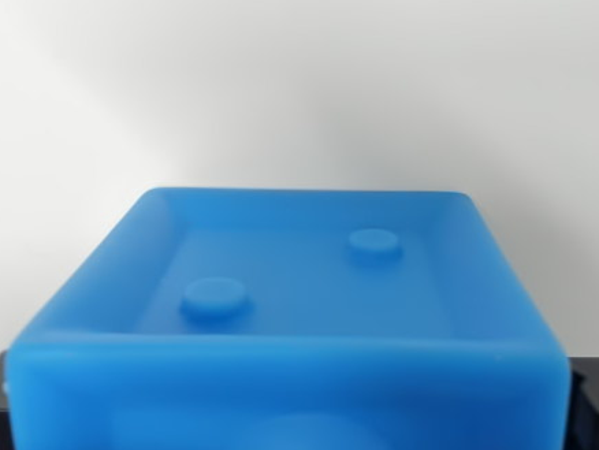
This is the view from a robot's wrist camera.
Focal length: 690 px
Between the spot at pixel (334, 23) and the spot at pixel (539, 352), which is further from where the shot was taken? The spot at pixel (334, 23)
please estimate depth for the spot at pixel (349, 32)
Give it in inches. About 4.1 in
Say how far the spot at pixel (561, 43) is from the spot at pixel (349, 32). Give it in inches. About 1.3 in
